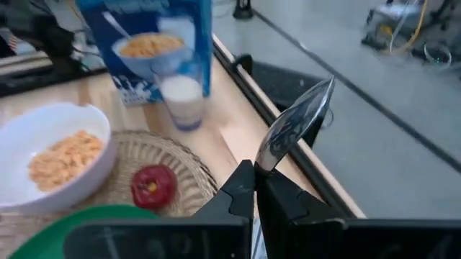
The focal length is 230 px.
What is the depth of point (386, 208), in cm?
119.0
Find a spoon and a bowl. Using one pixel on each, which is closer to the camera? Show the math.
Spoon: pixel (298, 117), depth ≈ 9.1 cm
Bowl: pixel (34, 130), depth ≈ 38.5 cm
Depths: 9.1 < 38.5
Answer: spoon
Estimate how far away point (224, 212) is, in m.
0.061
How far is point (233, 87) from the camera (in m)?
0.571
